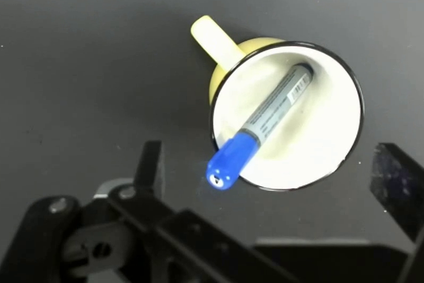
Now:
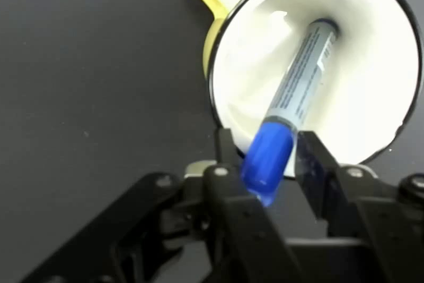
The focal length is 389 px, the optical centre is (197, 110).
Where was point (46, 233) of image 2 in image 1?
hidden
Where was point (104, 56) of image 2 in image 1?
[131, 89]
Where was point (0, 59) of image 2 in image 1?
[53, 90]
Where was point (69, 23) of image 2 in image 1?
[106, 64]
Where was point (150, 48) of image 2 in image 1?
[167, 83]
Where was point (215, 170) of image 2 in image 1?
on the gripper
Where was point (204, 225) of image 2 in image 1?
on the gripper
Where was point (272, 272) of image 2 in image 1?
on the gripper
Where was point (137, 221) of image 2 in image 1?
on the gripper
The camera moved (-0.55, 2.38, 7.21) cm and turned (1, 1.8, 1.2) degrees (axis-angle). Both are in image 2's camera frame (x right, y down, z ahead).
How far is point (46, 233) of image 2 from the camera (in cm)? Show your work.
In image 1: hidden, so can't triangulate
Depth by eye ≈ 27.7 cm
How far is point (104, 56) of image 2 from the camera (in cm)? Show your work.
In image 1: (131, 89)
Lens distortion: small
Without the rotation = (131, 89) rotated by (-1, -1.8, -1.2) degrees = (118, 97)
Shift in y = 97 - 56 = 41 px
Pixels from centre = 97 - 110 = -13 px
Depth = (focal length · move down - pixels from centre · move ahead) / shift = (389 · 2.38 - (-13) · 7.21) / 41 = (925.82 - (-93.73)) / 41 = 1019.55 / 41 = 24.9 cm
